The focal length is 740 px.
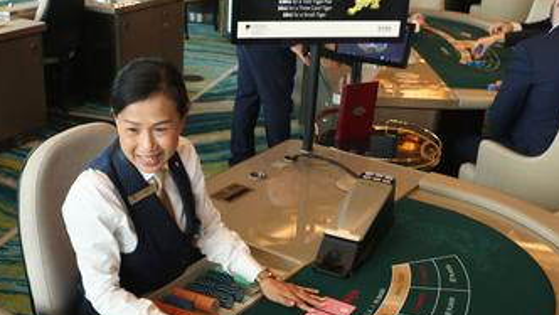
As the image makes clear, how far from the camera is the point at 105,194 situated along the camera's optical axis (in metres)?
1.50

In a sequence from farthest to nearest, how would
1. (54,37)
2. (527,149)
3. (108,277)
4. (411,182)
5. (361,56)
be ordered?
1. (54,37)
2. (527,149)
3. (361,56)
4. (411,182)
5. (108,277)

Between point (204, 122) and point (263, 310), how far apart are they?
352 centimetres

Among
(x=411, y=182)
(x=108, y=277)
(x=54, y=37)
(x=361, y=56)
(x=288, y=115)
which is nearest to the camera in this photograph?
(x=108, y=277)

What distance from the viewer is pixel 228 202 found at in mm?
1974

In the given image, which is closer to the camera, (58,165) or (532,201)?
(58,165)

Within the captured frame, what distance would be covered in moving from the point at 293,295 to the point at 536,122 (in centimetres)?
180

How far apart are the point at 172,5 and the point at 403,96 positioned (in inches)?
109

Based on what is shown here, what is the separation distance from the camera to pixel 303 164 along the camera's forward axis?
2.24 m

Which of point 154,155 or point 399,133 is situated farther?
point 399,133

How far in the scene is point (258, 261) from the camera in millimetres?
1686

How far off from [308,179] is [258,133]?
8.53 feet

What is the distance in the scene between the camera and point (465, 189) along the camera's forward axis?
2.11m

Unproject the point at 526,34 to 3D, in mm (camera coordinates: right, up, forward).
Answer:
(1212, 608, 3897)

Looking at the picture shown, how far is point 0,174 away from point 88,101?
144 cm

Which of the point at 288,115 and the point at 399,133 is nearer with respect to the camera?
the point at 399,133

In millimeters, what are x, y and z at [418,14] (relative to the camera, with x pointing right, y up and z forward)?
(804, 839, 4533)

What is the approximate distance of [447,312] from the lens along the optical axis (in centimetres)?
151

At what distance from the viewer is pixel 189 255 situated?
174 centimetres

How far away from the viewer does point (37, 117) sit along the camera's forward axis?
4.54 metres

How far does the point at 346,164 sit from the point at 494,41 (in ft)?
6.92

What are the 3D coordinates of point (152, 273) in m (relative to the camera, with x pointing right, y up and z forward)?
(-0.29, -0.26, 1.65)

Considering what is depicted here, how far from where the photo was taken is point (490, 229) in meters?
1.90
